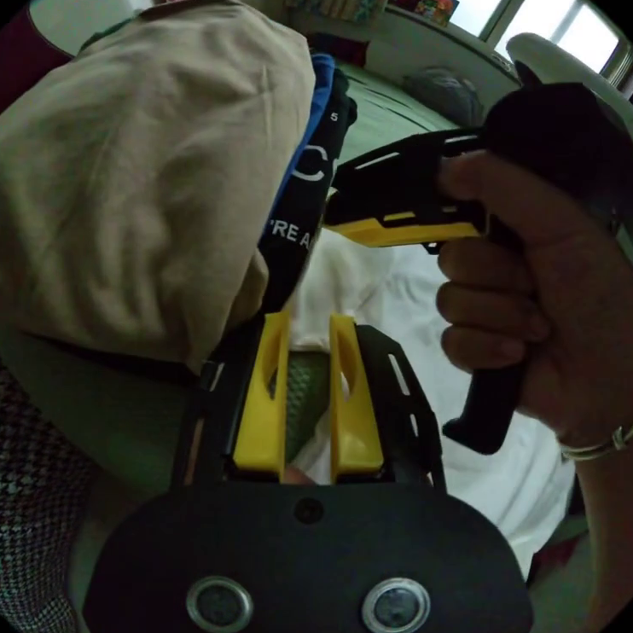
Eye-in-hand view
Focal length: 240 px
Query: Is the separation between the surface at (162, 401) and the camera under 9 centimeters?
Result: nope
Query: Which is further off, the surface at (447, 452) or the surface at (275, 252)?
Result: My answer is the surface at (447, 452).
Query: Tell me how far it is between the surface at (228, 224) and the surface at (447, 452).
Result: Best guess: 31.8 centimeters.
Query: For this image, is the surface at (388, 138) less than 31 centimeters away from the camera?
Result: nope
Query: How far does the camera sit from the surface at (310, 163)?
Result: Roughly 20.9 centimeters from the viewpoint.
Query: how far the surface at (162, 401) from the surface at (388, 138)
Result: The distance is about 68.1 centimeters.
